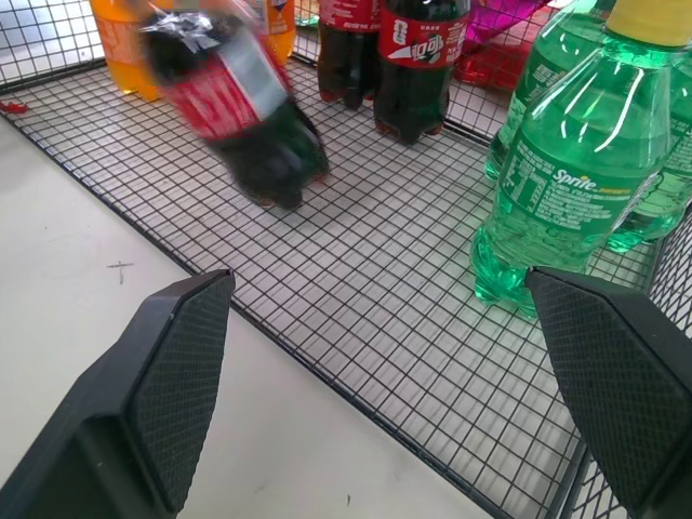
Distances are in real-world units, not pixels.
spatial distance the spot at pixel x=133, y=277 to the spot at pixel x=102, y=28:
21.8 centimeters
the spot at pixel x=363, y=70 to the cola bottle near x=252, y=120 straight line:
16.8 centimeters
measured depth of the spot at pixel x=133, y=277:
24.1 centimeters
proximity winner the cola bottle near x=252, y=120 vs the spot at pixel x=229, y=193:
The cola bottle near x=252, y=120
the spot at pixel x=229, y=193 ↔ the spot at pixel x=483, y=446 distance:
22.1 centimeters
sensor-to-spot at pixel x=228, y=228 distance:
27.6 centimeters
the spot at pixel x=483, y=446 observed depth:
19.9 centimeters
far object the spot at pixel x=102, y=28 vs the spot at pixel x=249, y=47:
The spot at pixel x=102, y=28
